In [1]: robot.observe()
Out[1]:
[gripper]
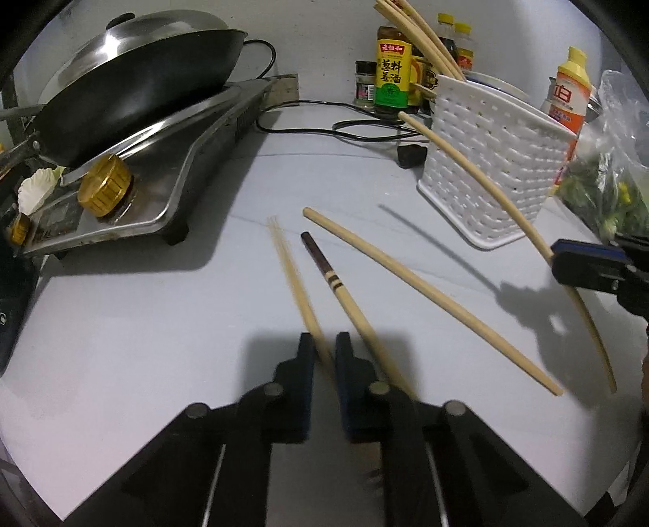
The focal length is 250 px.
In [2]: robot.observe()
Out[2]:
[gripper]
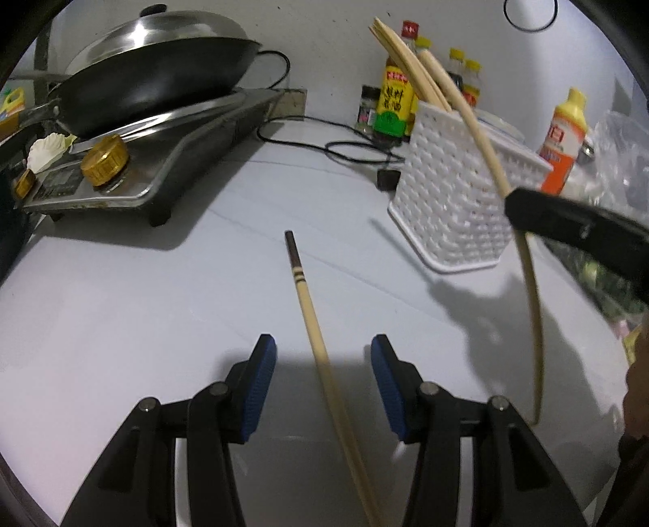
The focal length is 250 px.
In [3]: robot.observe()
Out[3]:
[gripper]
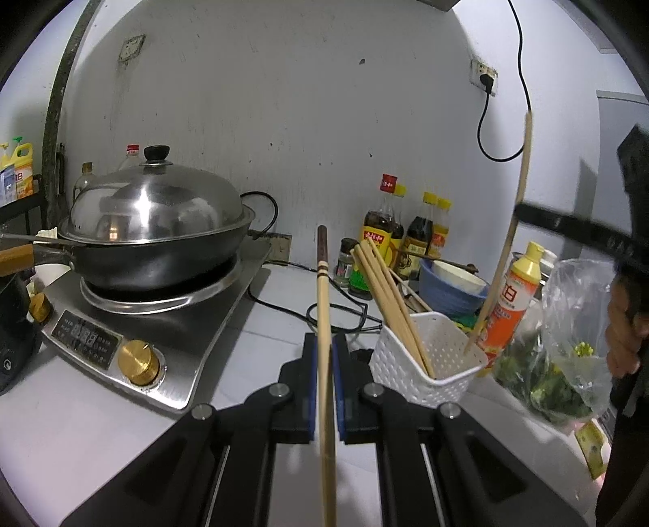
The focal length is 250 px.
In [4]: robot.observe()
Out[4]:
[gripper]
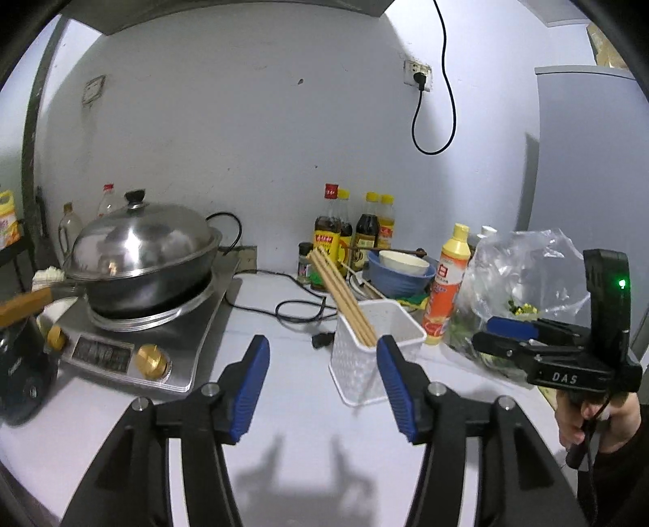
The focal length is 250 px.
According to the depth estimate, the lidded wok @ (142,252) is 29 cm from the camera.
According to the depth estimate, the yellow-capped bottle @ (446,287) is 40 cm from the camera.
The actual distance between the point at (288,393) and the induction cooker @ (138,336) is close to 24 cm.
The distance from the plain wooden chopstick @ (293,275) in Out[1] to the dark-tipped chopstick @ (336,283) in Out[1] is 3 cm.
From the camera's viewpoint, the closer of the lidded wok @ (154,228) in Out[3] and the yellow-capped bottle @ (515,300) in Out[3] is the lidded wok.
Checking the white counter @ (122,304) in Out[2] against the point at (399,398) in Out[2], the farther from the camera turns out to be the white counter @ (122,304) in Out[2].
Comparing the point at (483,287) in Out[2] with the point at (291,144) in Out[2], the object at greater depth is the point at (291,144) in Out[2].
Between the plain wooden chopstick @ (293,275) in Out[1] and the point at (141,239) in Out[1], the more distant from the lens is the point at (141,239) in Out[1].
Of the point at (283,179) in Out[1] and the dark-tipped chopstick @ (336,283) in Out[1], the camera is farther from the point at (283,179) in Out[1].
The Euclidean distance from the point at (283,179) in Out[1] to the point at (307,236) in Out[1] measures 10 cm.
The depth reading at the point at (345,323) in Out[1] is 14 cm.
